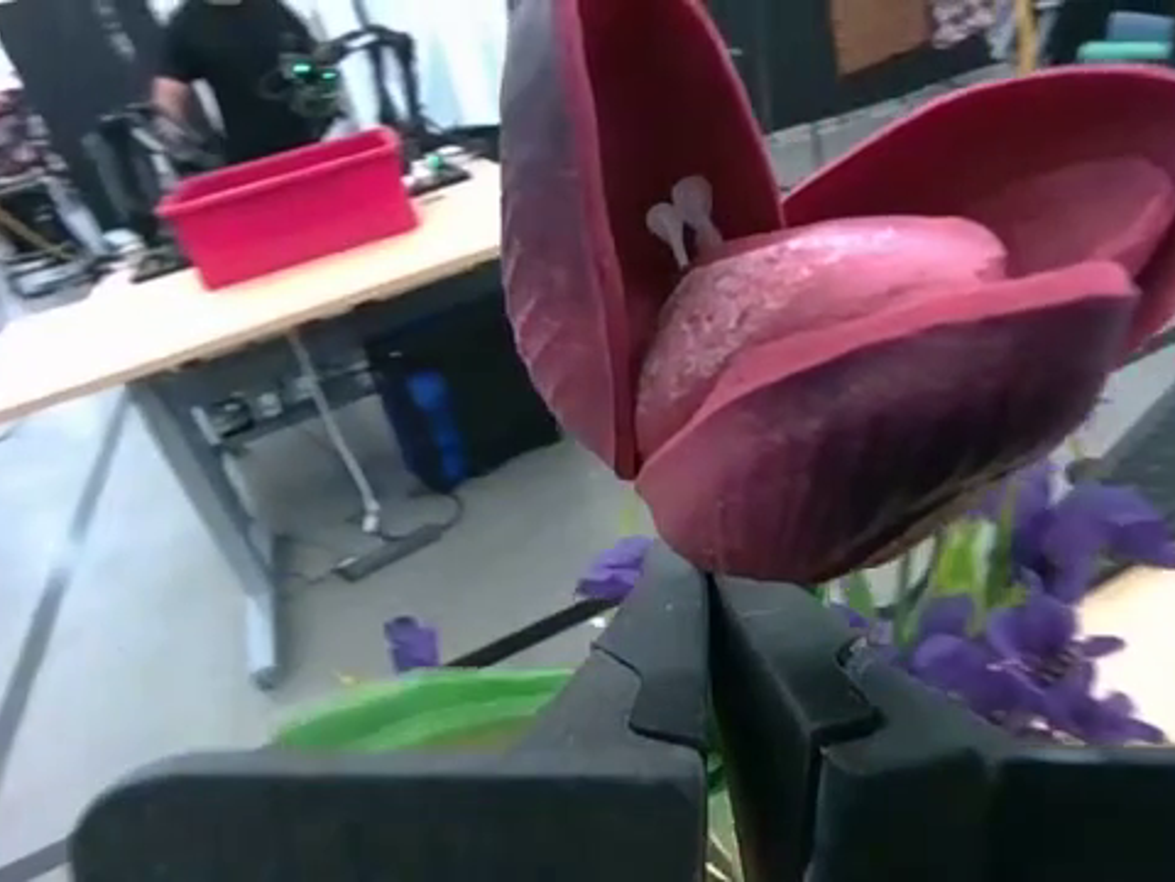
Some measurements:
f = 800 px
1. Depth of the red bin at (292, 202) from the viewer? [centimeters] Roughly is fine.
176 centimeters.
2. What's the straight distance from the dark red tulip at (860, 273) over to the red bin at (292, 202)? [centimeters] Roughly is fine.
192 centimeters.
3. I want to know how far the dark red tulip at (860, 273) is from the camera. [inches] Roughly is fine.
3 inches.
